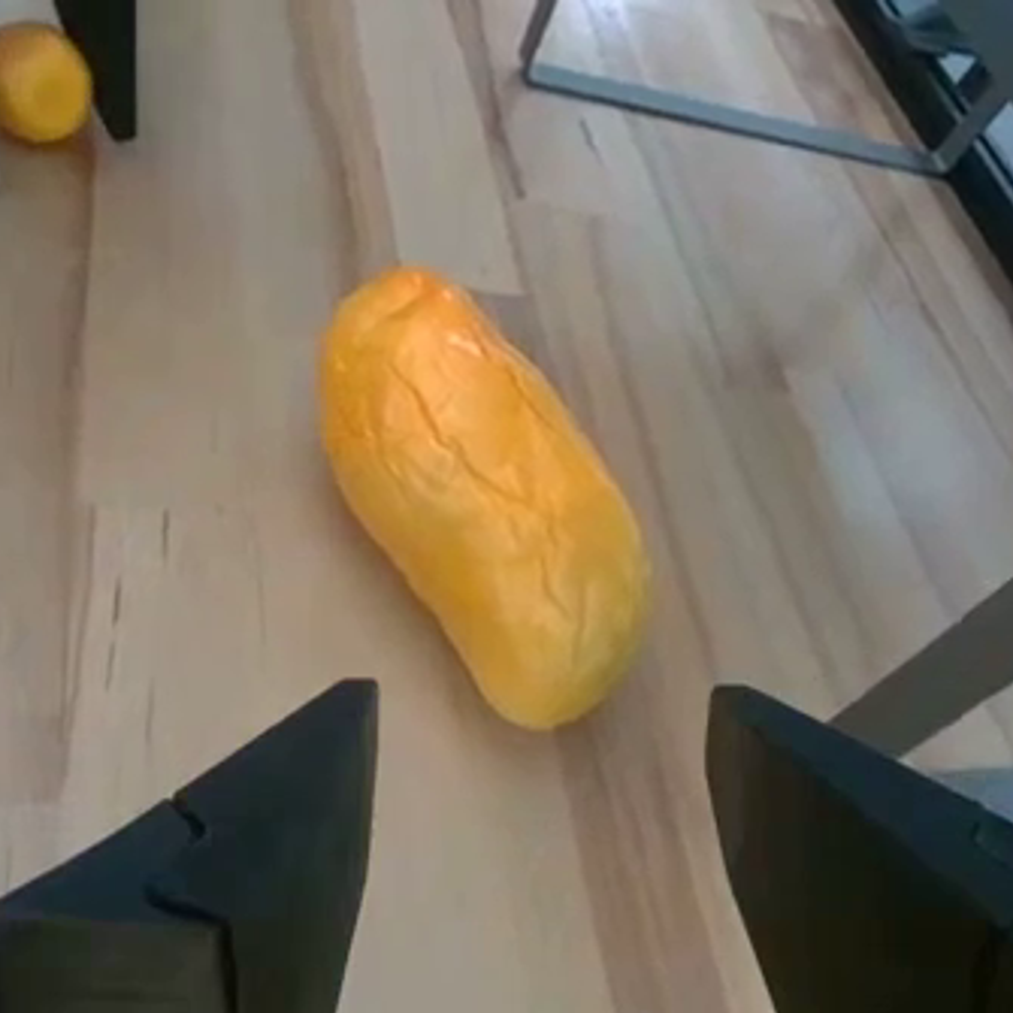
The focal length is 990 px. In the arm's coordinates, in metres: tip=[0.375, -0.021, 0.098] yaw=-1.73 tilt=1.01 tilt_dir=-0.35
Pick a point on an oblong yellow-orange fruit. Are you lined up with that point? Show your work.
Oblong yellow-orange fruit: at (479, 500)
Where the gripper would land, going straight down: (352, 959)
Offset right in the image ≈ 0.012 m
Offset up in the image ≈ 0.086 m
Image right, in the arm's axes = (cos(yaw), sin(yaw)) = (cos(-1.73), sin(-1.73)) = (-0.159, -0.987)
Image up, in the arm's axes = (-sin(yaw), cos(yaw)) = (0.987, -0.159)
Move = offset right · image right + offset up · image up = 0.012 · (-0.159, -0.987) + 0.086 · (0.987, -0.159) = (0.083, -0.026) m
New position = tip + move = (0.375, -0.021) + (0.083, -0.026) = (0.458, -0.047) m
Distance to move = √(0.083² + (-0.026)²) = 0.087 m
Lined up (within 0.02 m)? 0.087 ≥ 0.02, so no
